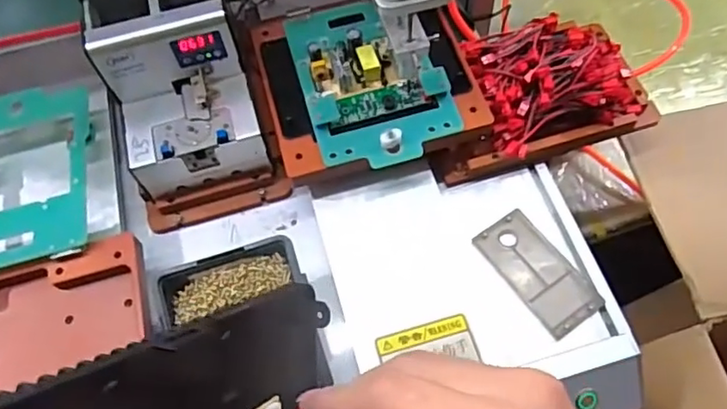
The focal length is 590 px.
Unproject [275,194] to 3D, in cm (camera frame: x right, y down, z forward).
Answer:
(-8.9, -1.0, 59.6)

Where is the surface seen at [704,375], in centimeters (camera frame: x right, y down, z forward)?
(31.6, 15.9, 54.2)

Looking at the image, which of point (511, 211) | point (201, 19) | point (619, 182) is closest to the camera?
point (201, 19)

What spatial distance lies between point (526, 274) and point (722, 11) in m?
0.581

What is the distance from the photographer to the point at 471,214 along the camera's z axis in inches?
22.53

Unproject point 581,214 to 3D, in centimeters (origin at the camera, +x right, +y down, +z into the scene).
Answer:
(27.4, 1.3, 73.9)

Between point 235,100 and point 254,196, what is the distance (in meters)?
0.098

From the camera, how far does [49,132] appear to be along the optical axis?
2.037ft

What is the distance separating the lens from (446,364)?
0.700 ft

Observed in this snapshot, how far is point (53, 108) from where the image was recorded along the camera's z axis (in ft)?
2.005

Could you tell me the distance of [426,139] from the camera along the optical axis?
0.541 meters

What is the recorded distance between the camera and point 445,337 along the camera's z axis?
49.7 cm

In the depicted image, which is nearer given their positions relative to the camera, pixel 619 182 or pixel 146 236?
pixel 146 236

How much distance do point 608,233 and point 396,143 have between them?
34.2 cm

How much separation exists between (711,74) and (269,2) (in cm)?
60.6

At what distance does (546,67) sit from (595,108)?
2.55 inches

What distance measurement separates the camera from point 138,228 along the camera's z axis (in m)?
0.582

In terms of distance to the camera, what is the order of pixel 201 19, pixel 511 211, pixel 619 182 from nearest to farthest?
pixel 201 19
pixel 511 211
pixel 619 182

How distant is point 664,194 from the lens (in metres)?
0.606

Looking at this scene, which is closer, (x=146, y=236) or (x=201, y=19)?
(x=201, y=19)

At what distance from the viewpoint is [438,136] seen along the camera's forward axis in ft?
1.784

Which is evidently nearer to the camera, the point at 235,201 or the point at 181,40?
the point at 181,40

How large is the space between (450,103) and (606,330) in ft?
0.812
